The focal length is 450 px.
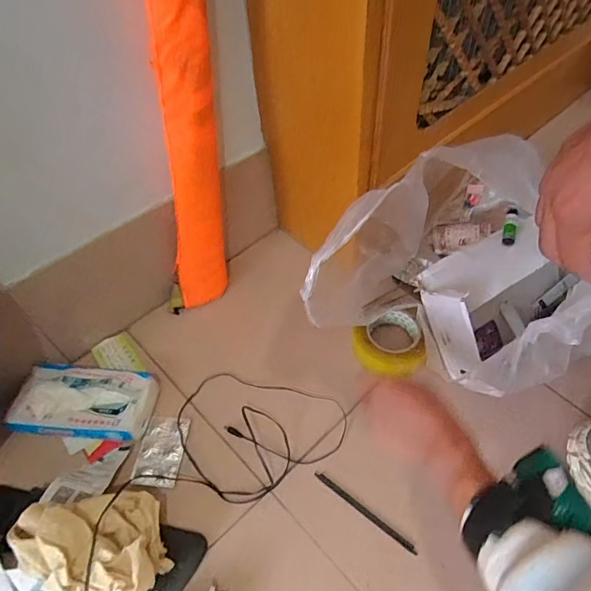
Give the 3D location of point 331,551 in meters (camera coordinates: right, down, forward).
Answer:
(0.044, 0.313, 0.534)

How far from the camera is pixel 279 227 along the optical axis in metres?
0.843

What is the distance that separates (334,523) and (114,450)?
30.8cm

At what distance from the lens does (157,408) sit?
0.651m

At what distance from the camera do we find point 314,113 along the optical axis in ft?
2.026

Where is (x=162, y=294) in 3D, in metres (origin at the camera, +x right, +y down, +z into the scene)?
(-0.218, -0.001, 0.763)

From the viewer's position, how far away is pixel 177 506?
0.561 m

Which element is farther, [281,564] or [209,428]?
[209,428]

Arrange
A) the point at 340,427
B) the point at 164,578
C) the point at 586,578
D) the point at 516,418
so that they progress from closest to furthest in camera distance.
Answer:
the point at 586,578 < the point at 164,578 < the point at 340,427 < the point at 516,418

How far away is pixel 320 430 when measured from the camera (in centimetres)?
61.3

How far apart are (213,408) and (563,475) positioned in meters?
0.457

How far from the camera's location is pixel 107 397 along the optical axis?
24.76 inches

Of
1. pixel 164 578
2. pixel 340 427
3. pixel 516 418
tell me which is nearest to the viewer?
pixel 164 578

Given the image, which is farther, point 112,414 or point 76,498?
point 112,414

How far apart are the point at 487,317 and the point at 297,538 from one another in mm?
415

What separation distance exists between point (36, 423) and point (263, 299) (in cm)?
36.2

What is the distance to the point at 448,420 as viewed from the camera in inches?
16.11

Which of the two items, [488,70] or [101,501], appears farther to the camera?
[488,70]

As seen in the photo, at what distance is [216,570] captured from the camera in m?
0.524

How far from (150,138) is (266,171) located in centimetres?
19.4

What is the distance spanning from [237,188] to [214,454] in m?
0.426

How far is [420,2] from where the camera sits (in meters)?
0.690

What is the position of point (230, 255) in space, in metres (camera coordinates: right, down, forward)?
(-0.118, -0.072, 0.842)
